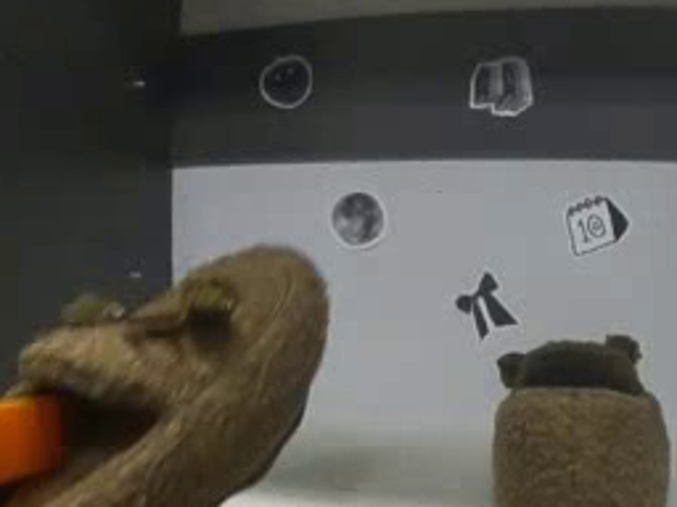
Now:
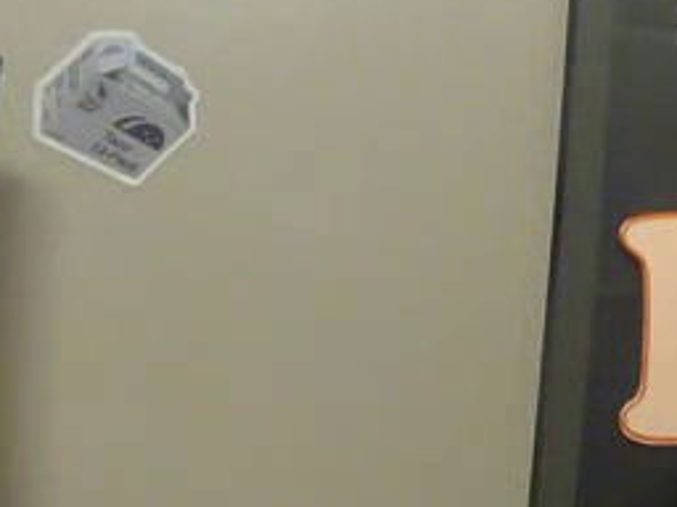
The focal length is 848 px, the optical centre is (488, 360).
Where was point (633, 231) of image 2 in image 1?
out of view
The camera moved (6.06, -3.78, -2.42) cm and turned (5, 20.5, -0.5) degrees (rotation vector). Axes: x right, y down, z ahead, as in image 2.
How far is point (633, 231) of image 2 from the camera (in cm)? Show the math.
Same point in image 1: out of view, so can't triangulate
Depth ≈ 108.9 cm
